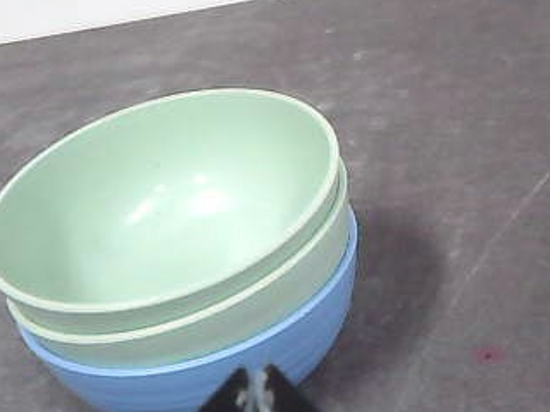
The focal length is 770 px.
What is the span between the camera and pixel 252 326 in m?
0.250

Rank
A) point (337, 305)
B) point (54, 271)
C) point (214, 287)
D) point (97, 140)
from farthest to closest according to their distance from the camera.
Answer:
point (97, 140) > point (54, 271) > point (337, 305) > point (214, 287)

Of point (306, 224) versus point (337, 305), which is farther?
point (337, 305)

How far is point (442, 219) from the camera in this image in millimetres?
383

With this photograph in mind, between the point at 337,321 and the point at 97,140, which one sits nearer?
the point at 337,321

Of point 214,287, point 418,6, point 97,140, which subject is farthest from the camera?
point 418,6

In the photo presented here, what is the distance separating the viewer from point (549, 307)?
0.314 meters

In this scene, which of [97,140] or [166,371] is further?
[97,140]

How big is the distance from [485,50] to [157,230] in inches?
11.39

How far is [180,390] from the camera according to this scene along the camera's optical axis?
0.830ft

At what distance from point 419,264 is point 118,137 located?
0.484ft

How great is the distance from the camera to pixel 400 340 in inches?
12.48

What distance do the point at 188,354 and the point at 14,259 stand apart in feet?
0.275

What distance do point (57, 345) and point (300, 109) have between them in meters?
0.126

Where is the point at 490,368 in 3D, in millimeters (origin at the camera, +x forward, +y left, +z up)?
(294, -81, -61)

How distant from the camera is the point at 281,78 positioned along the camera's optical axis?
58.7 centimetres

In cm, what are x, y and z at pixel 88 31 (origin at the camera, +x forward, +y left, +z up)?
(80.5, 19.2, 17.9)

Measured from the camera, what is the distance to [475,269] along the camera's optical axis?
34.5 centimetres

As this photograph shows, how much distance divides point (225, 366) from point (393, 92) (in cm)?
31.3

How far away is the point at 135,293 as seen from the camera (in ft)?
1.134

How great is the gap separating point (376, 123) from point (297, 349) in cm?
25.0

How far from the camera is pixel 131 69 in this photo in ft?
2.229

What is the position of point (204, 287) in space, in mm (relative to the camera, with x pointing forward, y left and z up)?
(235, 22, -25)
